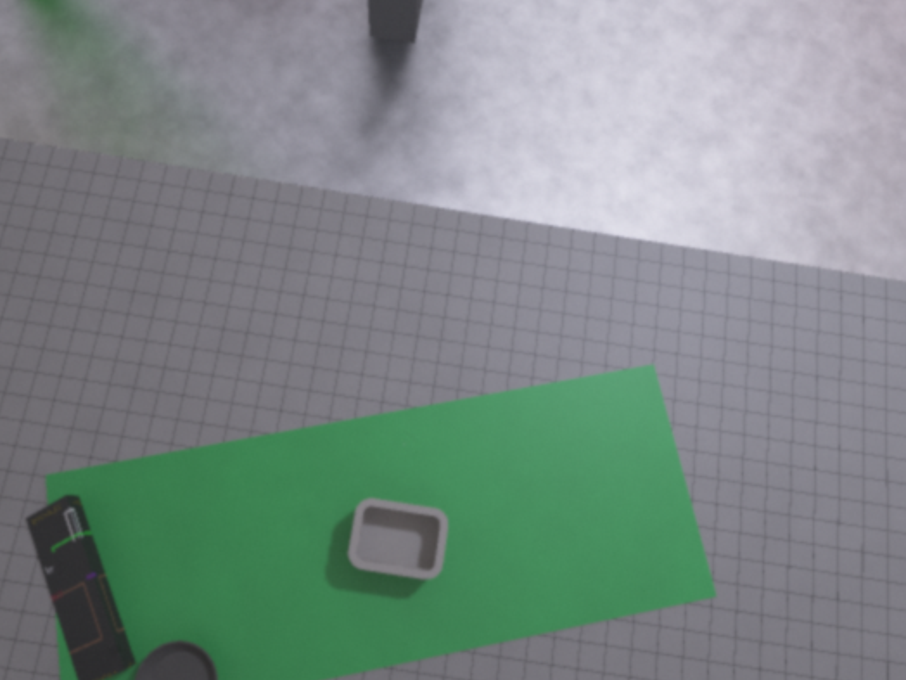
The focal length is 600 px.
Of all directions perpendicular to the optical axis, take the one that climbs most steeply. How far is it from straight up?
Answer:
73°.
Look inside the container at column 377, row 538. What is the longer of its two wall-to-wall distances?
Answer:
6.4 centimetres.
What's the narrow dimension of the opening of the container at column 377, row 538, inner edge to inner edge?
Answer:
4.4 centimetres.
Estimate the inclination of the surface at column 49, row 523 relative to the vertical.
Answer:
66°.
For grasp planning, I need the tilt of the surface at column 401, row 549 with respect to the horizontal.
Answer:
0°.
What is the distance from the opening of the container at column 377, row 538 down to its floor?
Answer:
2.3 centimetres.
